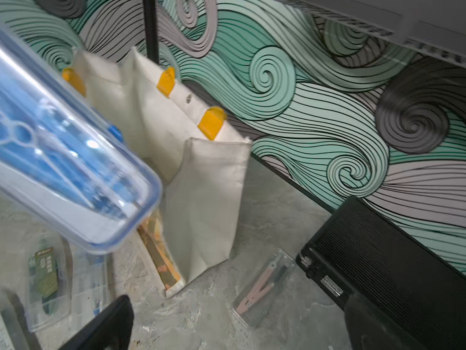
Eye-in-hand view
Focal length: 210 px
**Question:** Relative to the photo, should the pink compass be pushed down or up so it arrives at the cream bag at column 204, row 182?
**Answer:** Up.

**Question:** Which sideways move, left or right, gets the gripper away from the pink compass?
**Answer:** Left.

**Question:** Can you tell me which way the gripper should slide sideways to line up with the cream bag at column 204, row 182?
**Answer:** Left.

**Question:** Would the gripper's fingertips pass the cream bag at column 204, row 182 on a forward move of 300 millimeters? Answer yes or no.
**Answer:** Yes.

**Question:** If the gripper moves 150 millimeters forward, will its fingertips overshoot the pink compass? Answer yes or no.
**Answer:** No.

